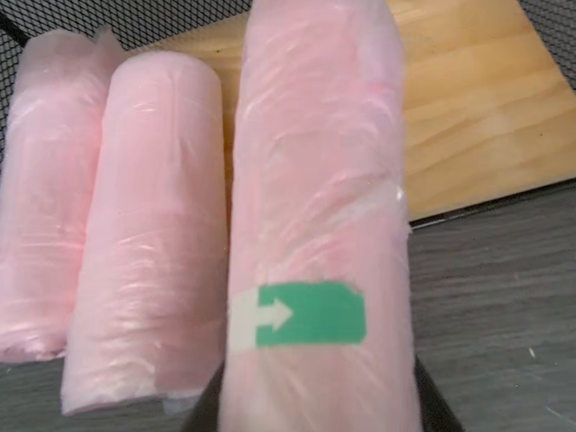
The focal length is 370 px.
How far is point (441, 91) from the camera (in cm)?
18.0
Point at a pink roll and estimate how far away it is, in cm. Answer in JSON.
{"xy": [147, 334], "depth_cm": 11.7}
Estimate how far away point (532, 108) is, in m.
0.169
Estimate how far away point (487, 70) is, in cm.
18.1
